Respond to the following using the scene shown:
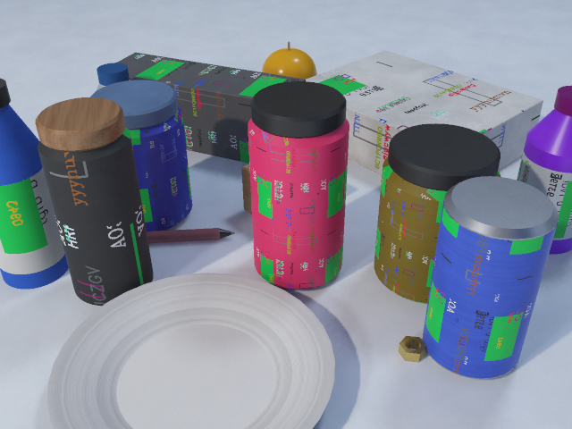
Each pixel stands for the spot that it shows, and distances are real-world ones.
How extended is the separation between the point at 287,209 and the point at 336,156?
51 mm

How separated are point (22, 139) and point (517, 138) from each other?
0.471 m

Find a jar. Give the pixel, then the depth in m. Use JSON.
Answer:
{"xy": [95, 197], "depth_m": 0.420}

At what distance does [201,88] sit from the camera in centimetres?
64.0

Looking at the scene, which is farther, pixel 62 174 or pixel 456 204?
pixel 62 174

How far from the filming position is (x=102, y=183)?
417 millimetres

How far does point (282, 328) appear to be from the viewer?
44.2cm

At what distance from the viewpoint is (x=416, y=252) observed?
45.0cm

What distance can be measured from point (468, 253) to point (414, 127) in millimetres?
137

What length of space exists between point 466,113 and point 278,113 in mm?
279

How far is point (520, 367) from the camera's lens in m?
0.425

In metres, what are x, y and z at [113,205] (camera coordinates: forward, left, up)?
(0.429, 0.118, 0.006)

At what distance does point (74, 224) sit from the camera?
43.2 centimetres

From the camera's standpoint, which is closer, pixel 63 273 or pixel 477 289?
pixel 477 289

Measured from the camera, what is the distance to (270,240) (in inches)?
18.45

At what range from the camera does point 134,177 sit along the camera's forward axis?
17.37 inches

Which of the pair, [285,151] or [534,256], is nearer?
[534,256]

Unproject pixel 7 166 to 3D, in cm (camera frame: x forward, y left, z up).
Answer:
(43.9, 19.5, 3.3)
